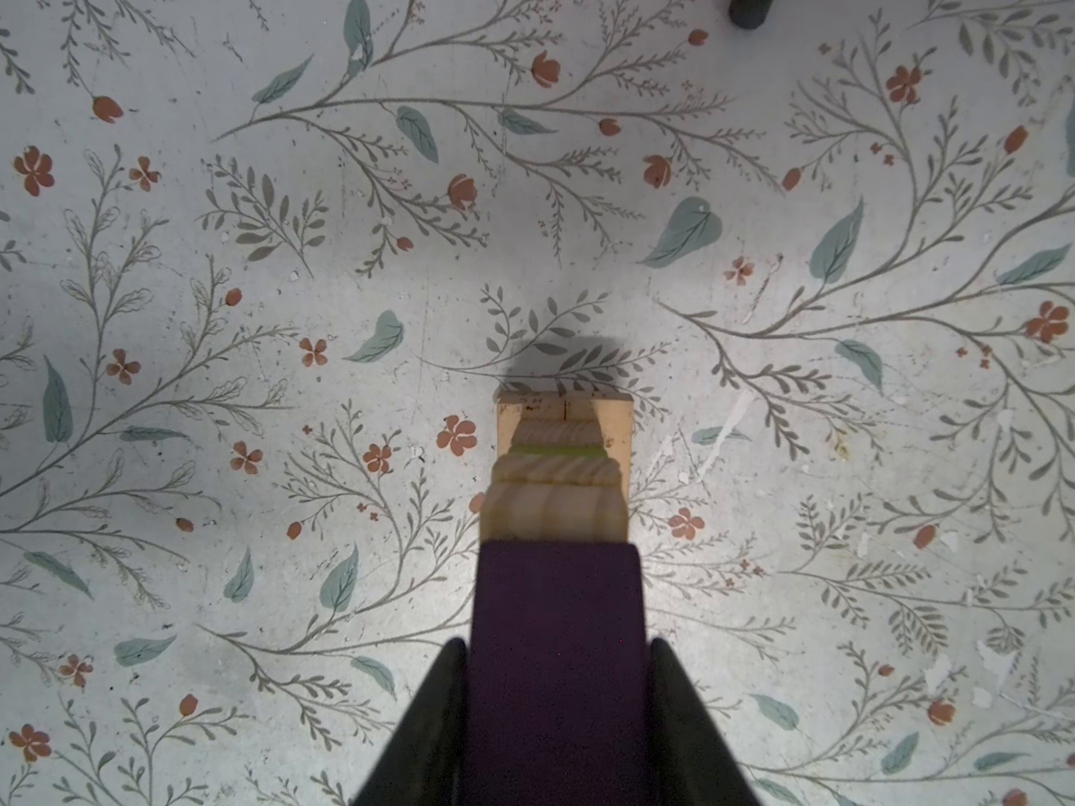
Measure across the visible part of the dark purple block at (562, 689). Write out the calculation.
Physical span ≈ 2.9 cm
Endpoints: (466, 689), (648, 689)
Span in the image = 648 - 466 = 182 px
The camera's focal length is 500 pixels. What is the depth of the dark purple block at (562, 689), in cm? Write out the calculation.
Distance = focal length · physical span / span in the image = 500 · 2.9 / 182 = 8.0 cm
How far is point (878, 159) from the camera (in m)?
0.194
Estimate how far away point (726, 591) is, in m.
0.221
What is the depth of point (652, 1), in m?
0.189
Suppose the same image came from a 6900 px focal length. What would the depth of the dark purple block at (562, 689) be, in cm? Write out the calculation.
Distance = focal length · physical span / span in the image = 6900 · 2.9 / 182 = 109.9 cm
